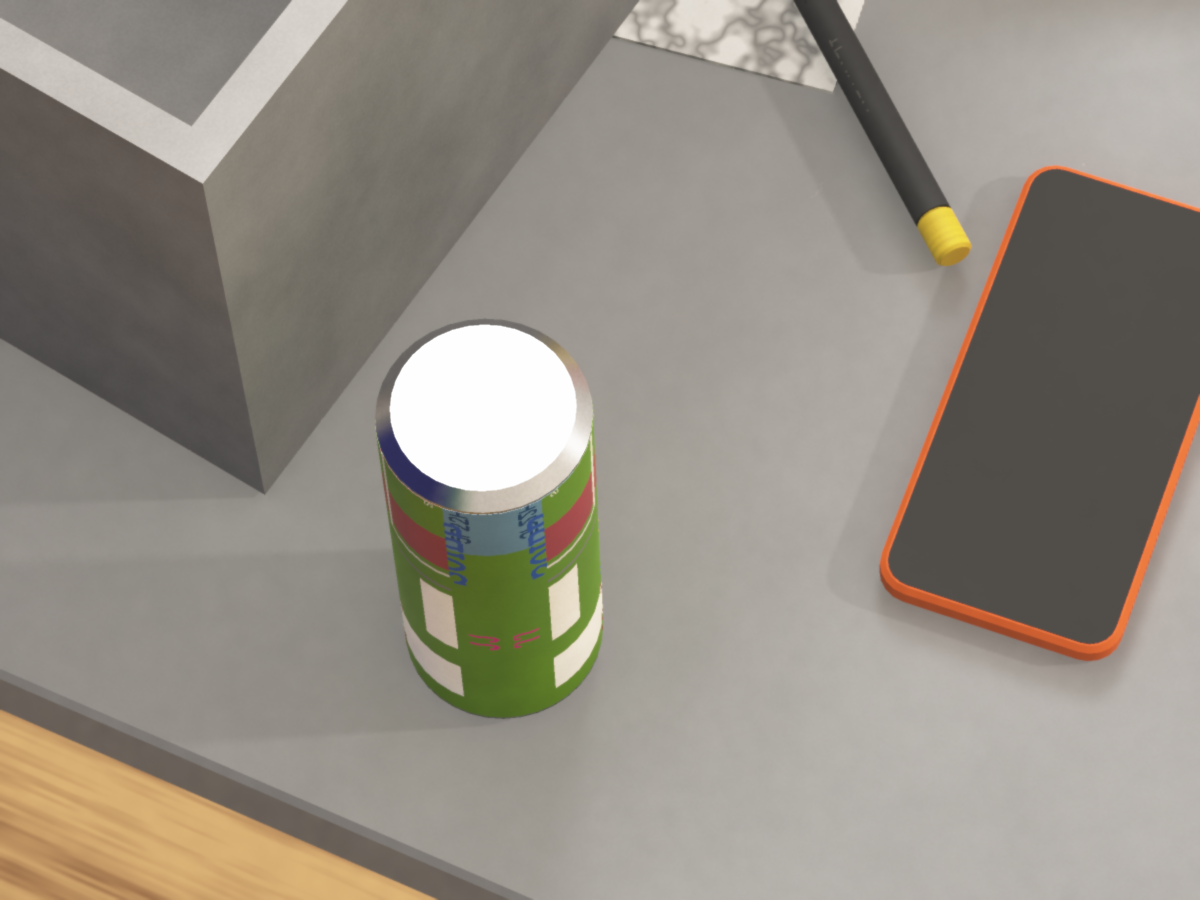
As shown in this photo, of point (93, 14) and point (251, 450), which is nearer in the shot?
point (251, 450)

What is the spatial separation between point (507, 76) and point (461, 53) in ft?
0.141

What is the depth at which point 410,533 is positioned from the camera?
1.096m

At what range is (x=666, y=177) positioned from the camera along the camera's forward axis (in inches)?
49.49

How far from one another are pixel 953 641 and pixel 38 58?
0.972 feet

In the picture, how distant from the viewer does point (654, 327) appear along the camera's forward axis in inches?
48.65

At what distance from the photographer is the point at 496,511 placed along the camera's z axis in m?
1.067

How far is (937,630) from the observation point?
119.3 cm

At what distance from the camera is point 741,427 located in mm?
1221

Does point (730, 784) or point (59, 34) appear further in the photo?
point (59, 34)

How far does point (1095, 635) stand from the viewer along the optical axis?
1182 millimetres

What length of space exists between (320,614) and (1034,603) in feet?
0.630

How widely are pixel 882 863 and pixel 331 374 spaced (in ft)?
0.662

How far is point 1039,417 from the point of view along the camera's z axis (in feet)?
3.974

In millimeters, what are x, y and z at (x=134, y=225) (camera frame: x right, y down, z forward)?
(-116, -56, 1109)

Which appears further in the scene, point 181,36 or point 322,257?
point 181,36

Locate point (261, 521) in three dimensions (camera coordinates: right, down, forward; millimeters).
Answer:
(-92, 20, 1211)
